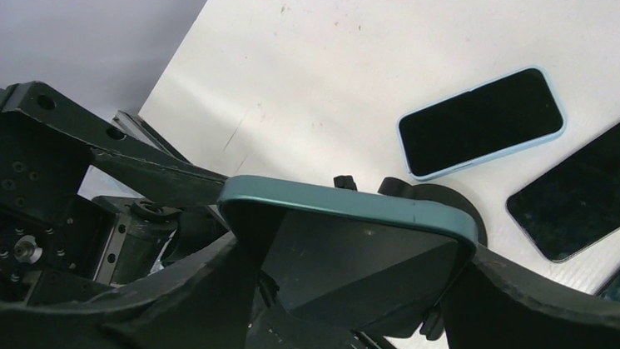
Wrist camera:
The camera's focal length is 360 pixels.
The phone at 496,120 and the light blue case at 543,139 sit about 4.5 cm from each other.
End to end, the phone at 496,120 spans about 14.8 cm.
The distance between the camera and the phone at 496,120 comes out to 34.8 cm.
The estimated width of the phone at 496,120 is 7.4 cm.
